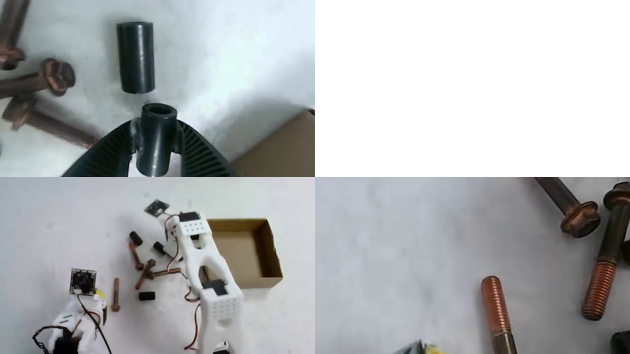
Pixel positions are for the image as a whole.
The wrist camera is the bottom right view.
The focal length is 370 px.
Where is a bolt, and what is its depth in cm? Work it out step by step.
Position in the image: (502, 337)
Edge pixels: (493, 346), (513, 341)
Apparent size = √((513 - 493)² + (346 - 341)²) = 21 px
Actual size ≈ 1.0 cm
Distance from the camera = focal length × actual size / apparent size = 370 × 1.0 / 21 = 17.6 cm
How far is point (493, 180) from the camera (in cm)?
22.0
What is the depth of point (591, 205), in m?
0.196
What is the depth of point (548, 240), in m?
0.201
